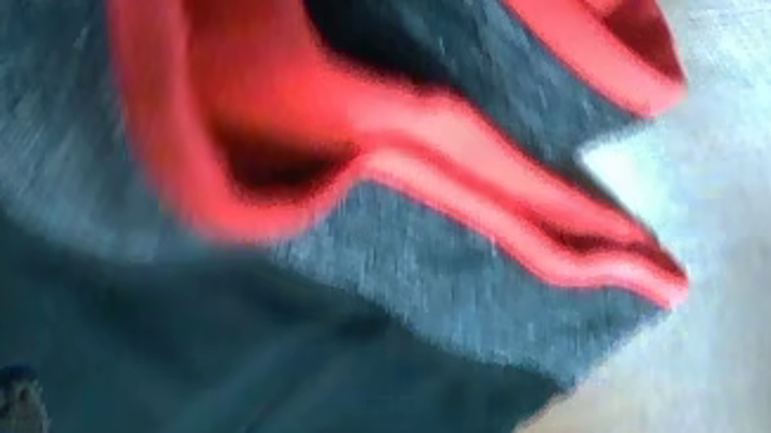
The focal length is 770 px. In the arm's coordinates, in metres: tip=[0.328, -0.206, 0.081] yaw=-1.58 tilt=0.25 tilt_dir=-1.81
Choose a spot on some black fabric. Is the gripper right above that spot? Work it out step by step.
Black fabric: at (263, 417)
Going straight down, the gripper lands at: (355, 188)
Offset right in the picture ≈ -0.022 m
Offset up in the picture ≈ -0.091 m
Picture right, in the arm's axes = (cos(yaw), sin(yaw)) = (cos(-1.58), sin(-1.58)) = (-0.009, -1.000)
Picture up, in the arm's axes = (-sin(yaw), cos(yaw)) = (1.000, -0.009)
Move = offset right × picture right + offset up × picture up = -0.022 × (-0.009, -1.000) + (-0.091) × (1.000, -0.009) = (-0.091, 0.023) m
Target = tip + move = (0.328, -0.206) + (-0.091, 0.023) = (0.237, -0.183) m
Length of the move = √((-0.091)² + 0.023²) = 0.094 m
Lined up (within 0.02 m)? 0.094 ≥ 0.02, so no
